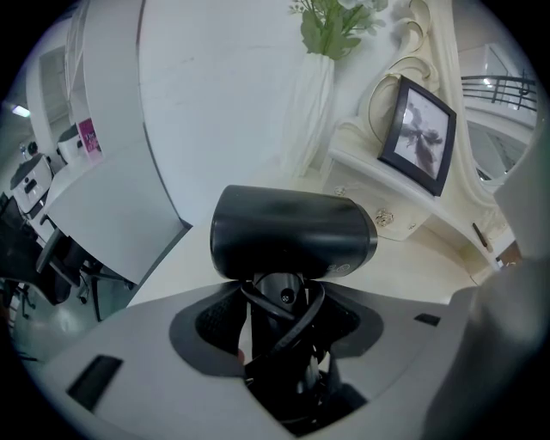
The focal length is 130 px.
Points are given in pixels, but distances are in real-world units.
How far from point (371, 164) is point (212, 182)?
0.510 m

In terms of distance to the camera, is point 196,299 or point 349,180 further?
point 349,180

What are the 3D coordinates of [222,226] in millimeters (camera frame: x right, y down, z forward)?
(-35, 5, 81)

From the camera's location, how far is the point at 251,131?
29.1 cm

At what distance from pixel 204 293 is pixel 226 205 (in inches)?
2.39

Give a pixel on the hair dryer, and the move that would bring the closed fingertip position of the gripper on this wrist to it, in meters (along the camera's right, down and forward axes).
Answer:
(292, 231), offset (0.003, -0.044, -0.023)

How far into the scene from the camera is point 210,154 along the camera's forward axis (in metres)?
0.387

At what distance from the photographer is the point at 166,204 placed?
2.434ft

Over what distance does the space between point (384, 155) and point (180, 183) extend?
30.90 inches

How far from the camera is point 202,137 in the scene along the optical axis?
1.161 ft

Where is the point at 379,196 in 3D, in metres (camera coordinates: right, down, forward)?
(0.124, -0.027, 0.131)

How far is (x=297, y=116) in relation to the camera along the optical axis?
174 mm

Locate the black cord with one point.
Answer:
(308,316)

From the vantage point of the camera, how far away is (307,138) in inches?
7.31

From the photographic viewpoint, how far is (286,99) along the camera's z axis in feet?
0.702

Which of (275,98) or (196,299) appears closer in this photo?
(196,299)

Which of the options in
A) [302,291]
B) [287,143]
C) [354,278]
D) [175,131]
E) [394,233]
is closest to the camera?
[302,291]

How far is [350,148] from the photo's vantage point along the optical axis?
0.464 ft

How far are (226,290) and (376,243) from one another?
5.02 inches
